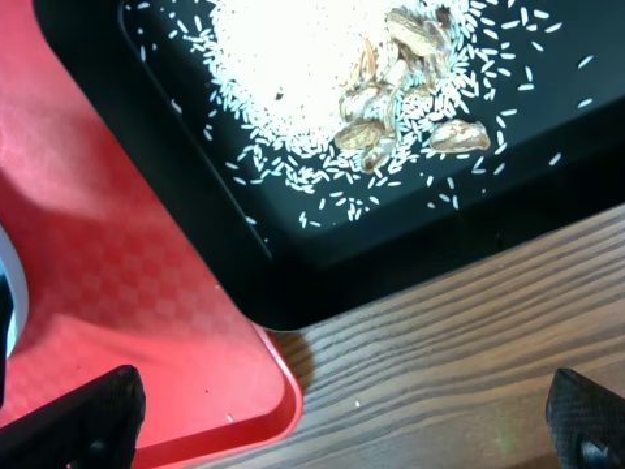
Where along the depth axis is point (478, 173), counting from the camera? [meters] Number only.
0.202
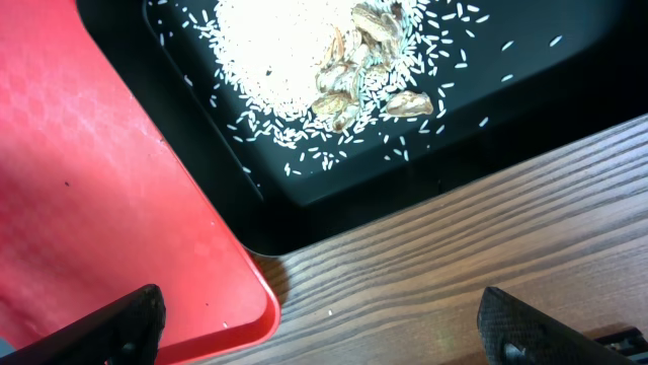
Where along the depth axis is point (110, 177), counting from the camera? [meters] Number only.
0.251
